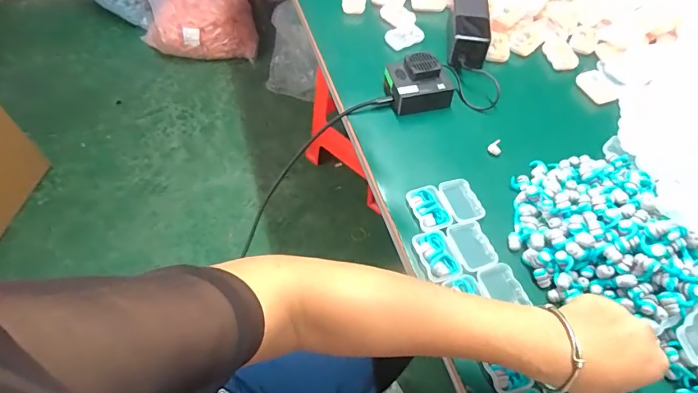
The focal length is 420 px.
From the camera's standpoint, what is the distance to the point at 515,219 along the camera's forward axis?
18.35 inches

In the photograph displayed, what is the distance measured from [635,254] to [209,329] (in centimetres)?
37.6

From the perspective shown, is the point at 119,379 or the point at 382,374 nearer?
the point at 119,379

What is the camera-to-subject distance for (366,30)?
0.686 meters

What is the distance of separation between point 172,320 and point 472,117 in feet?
1.502

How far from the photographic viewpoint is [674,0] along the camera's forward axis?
68.2 centimetres

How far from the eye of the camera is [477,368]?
374 millimetres

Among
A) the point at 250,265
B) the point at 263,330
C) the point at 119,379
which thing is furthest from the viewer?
the point at 250,265

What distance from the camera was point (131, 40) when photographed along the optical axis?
186.8cm

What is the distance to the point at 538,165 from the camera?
0.510 meters

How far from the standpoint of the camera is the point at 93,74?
70.79 inches

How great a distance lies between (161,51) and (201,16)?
28.2cm

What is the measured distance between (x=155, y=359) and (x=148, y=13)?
2069mm

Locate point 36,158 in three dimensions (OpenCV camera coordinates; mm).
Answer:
(-945, -116, 1272)

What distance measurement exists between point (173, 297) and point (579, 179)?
1.412ft

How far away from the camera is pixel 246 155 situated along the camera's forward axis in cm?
150.7

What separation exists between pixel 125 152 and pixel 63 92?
1.783 feet

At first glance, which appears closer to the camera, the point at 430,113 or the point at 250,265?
the point at 250,265

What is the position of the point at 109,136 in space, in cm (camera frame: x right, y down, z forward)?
(-89.5, -22.5, 157.4)

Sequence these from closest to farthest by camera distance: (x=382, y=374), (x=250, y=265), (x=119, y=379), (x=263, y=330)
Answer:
(x=119, y=379), (x=263, y=330), (x=250, y=265), (x=382, y=374)

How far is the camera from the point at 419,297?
0.314 meters

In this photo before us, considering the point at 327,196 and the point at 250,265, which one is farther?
the point at 327,196

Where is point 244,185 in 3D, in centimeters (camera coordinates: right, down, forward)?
(-34.6, -3.6, 139.8)
